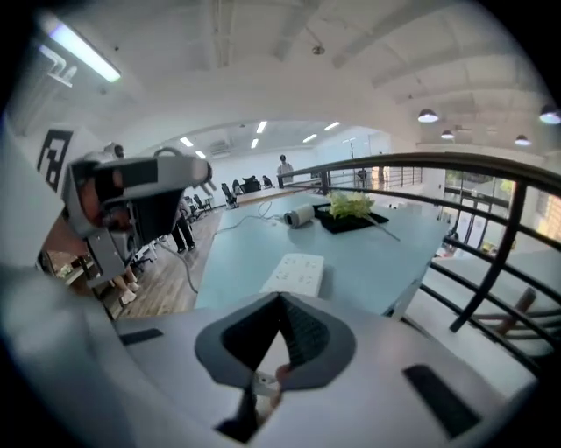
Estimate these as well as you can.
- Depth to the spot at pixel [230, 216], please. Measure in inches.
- The camera is 35 in from the spot at pixel [230, 216].
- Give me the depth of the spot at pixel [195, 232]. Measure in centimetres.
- The camera is 341 cm from the spot at pixel [195, 232].
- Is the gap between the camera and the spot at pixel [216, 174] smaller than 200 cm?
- Nope.
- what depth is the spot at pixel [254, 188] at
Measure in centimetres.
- Somewhere near 334 cm.
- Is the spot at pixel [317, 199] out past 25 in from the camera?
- Yep.
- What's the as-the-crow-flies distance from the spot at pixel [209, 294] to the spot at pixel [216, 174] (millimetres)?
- About 6057 mm, straight-line.
